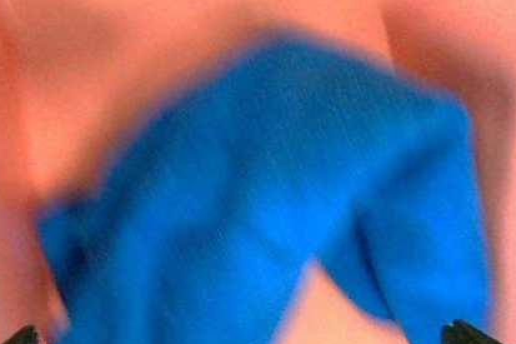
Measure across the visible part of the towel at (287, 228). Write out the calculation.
Actual size ≈ 20.9 cm
Edge pixels: (63, 299), (474, 171)
Size in pixels = √((474 − 63)² + (299 − 171)²) = 430 px
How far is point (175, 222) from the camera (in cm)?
22.2
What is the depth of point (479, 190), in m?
0.24
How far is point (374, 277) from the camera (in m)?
0.26
